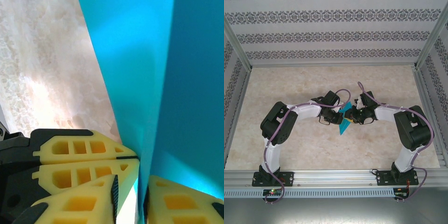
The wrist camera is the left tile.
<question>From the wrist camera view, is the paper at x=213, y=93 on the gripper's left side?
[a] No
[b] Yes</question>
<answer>a</answer>
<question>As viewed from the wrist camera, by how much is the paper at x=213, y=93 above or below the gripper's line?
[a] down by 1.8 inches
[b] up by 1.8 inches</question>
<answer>b</answer>
